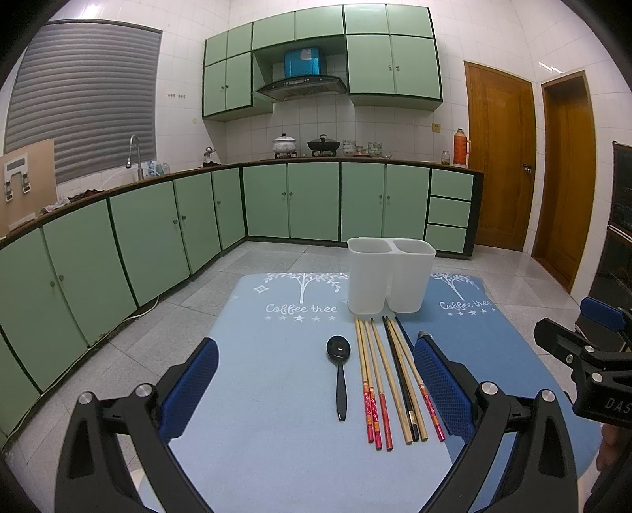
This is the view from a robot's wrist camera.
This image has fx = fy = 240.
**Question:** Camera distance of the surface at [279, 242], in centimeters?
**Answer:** Somewhere near 228.2 centimeters.

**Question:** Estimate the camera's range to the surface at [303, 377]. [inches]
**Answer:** That's 11.8 inches.

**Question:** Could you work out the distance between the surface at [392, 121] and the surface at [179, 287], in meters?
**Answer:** Approximately 2.369 meters.

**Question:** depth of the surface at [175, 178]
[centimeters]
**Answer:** 130.9 centimeters or so.

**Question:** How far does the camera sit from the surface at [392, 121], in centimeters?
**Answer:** I'd say 196.4 centimeters.

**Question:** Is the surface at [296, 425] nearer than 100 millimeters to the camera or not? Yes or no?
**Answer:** No.

